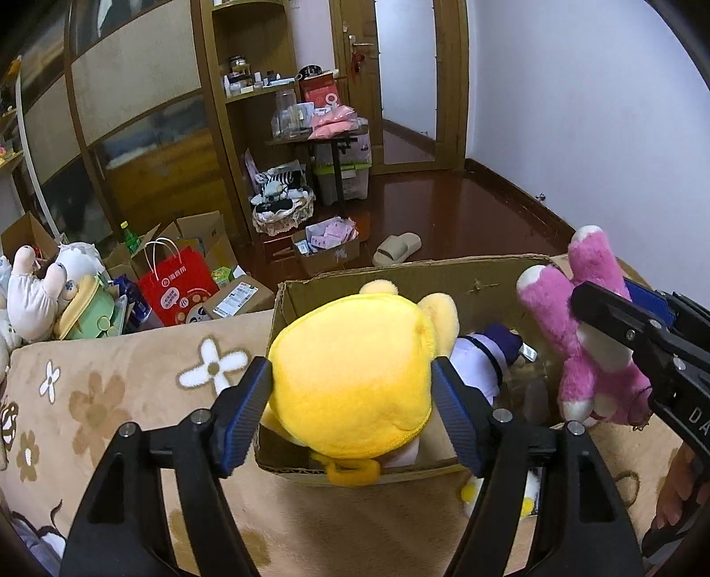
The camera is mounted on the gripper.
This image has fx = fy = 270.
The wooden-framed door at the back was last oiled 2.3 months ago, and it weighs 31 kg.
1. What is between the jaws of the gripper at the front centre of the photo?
A yellow plush toy
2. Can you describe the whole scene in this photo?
A bedroom is seen from a gripper's camera, with a bed covered in a tan flowered spread and an open cardboard box of soft toys on it. A yellow plush is between the gripper's jaws, and a pink and white plush is beside another gripper at the right. Behind the bed are a dark reddish floor, a cluttered table, shelves, a wardrobe and a wooden-framed door.
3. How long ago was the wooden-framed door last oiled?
2.3 months ago
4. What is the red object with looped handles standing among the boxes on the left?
A gift bag
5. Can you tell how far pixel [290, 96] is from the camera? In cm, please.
83.3
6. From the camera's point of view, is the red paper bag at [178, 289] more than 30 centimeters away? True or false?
True
